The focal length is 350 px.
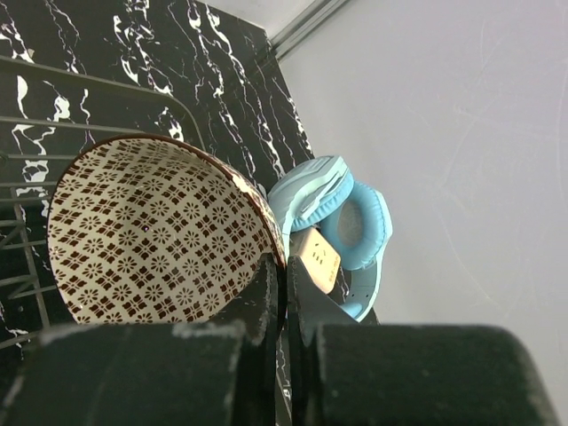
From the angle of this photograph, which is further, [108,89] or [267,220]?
[108,89]

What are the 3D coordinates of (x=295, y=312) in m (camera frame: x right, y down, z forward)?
(0.002, 0.023, 0.085)

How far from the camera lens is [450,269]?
1.682ft

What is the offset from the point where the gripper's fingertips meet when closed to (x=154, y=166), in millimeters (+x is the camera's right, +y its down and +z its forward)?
(-59, -42, 10)

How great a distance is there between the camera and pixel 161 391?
0.030 meters

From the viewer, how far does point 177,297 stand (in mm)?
182

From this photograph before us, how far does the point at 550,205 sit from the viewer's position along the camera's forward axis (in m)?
0.432

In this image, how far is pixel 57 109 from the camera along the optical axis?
281mm

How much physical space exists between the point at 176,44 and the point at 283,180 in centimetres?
20.7

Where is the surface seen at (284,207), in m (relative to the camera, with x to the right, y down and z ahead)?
(-0.003, -0.010, 0.362)

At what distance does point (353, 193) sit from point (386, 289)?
0.698ft

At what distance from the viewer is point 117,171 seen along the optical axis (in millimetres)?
160

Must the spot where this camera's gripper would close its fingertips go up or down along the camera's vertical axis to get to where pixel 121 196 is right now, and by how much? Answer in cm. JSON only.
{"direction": "up", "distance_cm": 2.9}

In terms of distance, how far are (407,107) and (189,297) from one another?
0.453 meters

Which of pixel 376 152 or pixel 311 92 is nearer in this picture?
pixel 376 152

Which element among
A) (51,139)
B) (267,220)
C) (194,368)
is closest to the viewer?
(194,368)

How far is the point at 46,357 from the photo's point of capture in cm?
3.2

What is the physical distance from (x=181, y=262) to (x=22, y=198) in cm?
14.8

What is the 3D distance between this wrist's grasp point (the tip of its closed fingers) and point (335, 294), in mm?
335

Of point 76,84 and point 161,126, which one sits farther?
point 161,126

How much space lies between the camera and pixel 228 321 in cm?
7.7

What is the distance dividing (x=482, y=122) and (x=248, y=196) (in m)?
0.447

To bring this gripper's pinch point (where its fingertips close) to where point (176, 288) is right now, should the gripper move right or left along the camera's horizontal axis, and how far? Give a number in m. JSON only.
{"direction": "left", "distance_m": 0.057}

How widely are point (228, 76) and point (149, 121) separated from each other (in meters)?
0.160

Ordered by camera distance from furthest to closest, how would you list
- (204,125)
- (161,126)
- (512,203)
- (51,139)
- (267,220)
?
(512,203) → (204,125) → (161,126) → (51,139) → (267,220)

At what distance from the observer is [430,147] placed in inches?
19.84

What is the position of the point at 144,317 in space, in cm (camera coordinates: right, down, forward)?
(-7.5, 5.2, 18.0)
